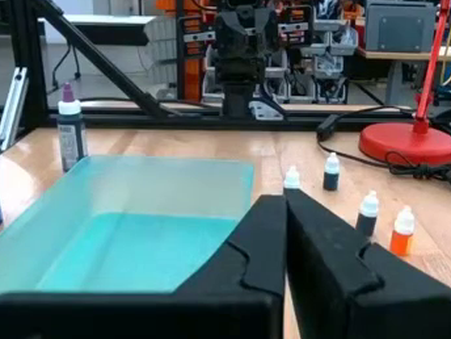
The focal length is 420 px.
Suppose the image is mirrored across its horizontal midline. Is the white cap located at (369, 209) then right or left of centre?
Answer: right
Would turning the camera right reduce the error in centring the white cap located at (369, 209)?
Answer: yes
